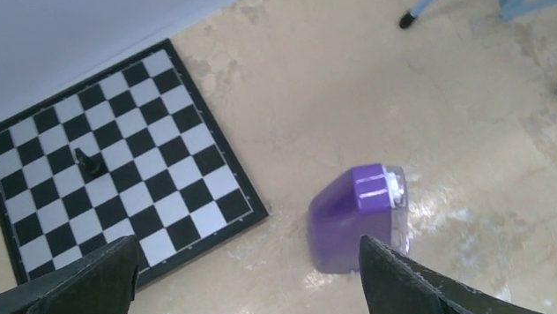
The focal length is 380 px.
the checkerboard width:
31.3 centimeters.
the purple bottle vs the checkerboard nearer:
The purple bottle.
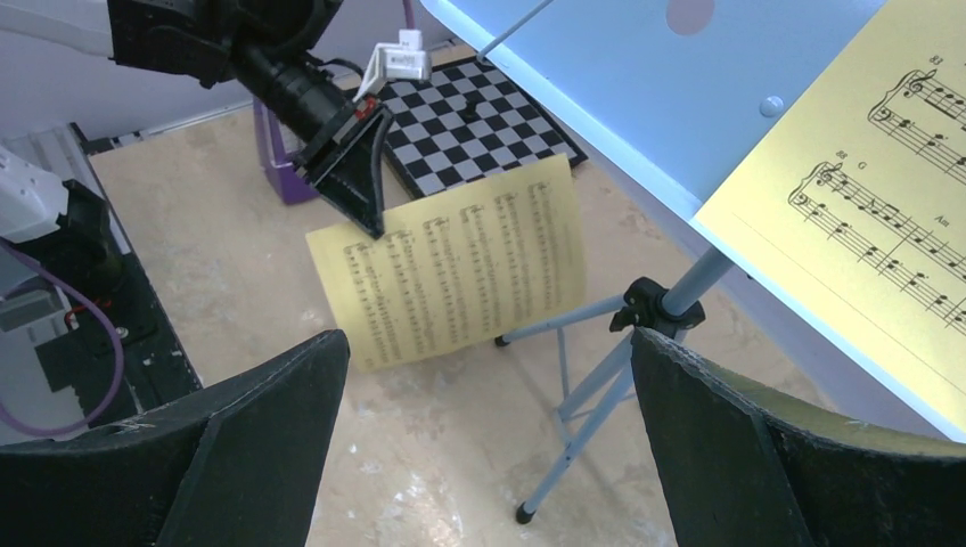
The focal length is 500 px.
the yellow sheet @ x=471, y=270 vs the stand @ x=655, y=308 nearer:
The stand.
